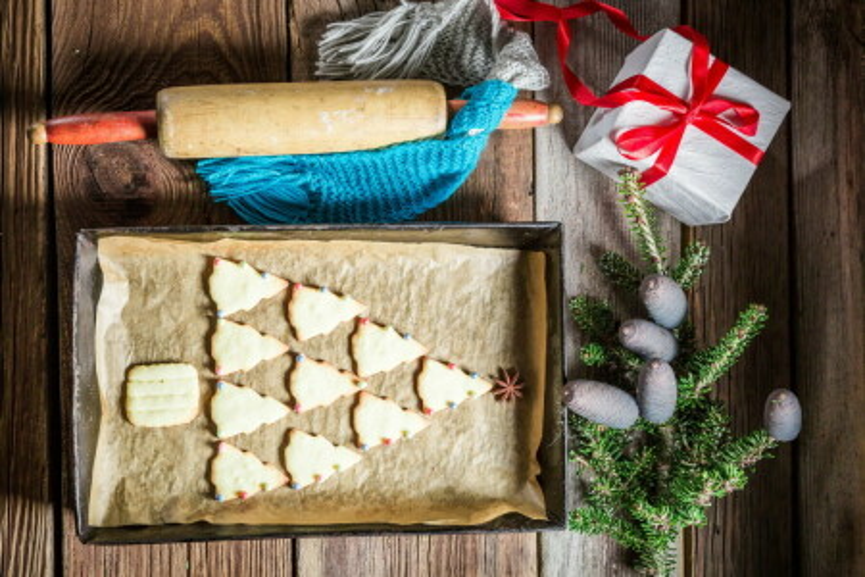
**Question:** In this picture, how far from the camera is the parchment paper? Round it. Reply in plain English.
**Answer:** The parchment paper lies at roughly 102 centimetres from the camera.

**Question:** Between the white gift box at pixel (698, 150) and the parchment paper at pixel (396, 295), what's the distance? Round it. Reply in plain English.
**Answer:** A string stretched from the white gift box at pixel (698, 150) to the parchment paper at pixel (396, 295) would measure 27 centimetres.

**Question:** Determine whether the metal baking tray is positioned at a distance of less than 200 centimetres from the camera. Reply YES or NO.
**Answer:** YES

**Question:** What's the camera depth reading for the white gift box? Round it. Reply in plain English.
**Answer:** The camera is separated from the white gift box by 99 centimetres.

